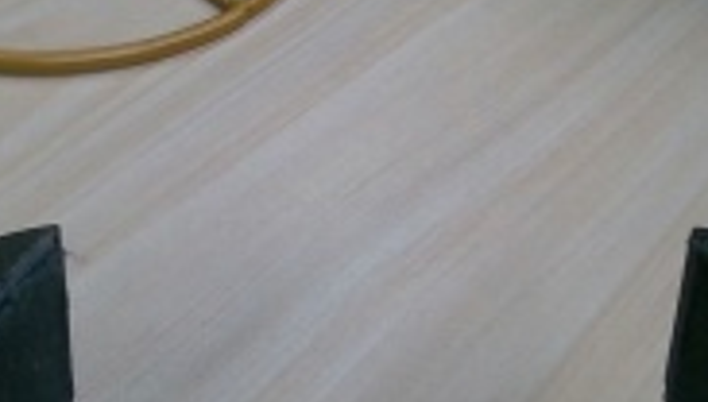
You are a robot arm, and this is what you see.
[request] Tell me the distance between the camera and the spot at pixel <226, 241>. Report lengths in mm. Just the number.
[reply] 183
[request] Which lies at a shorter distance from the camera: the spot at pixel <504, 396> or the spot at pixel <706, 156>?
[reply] spot at pixel <504, 396>
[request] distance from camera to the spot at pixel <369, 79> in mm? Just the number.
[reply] 220
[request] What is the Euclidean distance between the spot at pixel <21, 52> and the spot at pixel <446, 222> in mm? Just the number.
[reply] 112
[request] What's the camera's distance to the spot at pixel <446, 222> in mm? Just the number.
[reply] 195
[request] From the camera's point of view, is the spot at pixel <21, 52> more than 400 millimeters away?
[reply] No
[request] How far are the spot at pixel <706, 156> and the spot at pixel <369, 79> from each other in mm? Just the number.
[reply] 88
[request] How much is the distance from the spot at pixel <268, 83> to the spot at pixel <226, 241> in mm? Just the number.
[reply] 50
